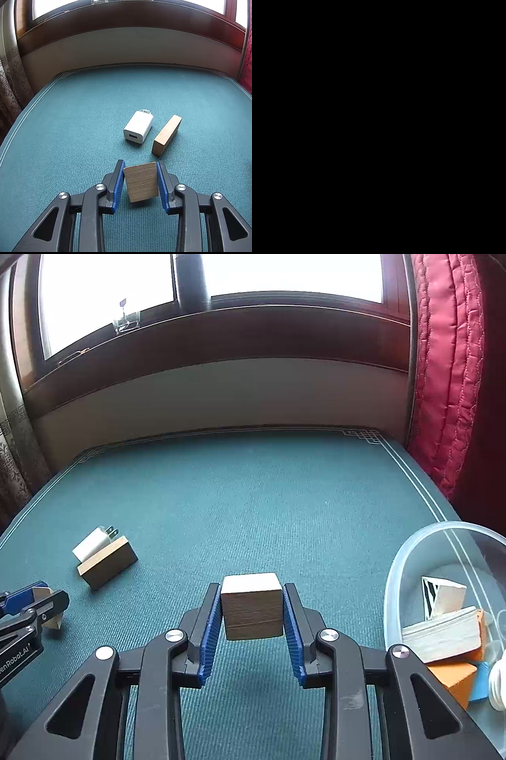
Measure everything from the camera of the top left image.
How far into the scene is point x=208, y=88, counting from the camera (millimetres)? 287 mm
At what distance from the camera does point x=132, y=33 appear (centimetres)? 36.3 cm
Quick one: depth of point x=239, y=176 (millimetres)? 109 mm
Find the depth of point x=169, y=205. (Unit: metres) 0.062 m
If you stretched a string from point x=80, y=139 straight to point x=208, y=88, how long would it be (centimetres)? 34.6 cm
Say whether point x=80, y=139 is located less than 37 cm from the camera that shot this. yes
